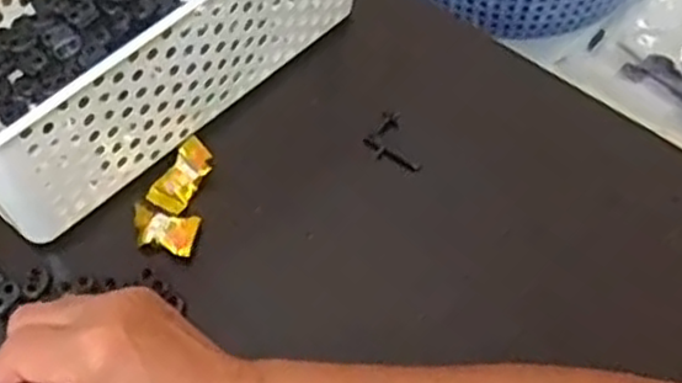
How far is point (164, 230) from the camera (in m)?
0.48
